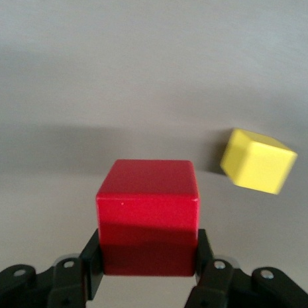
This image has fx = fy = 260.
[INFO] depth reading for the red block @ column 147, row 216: 12 cm.
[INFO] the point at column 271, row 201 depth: 33 cm.
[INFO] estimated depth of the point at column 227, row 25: 25 cm.
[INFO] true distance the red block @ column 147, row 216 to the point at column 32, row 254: 29 cm.
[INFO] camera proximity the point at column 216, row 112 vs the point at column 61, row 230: The point at column 216, row 112.
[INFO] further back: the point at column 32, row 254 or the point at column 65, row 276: The point at column 32, row 254.
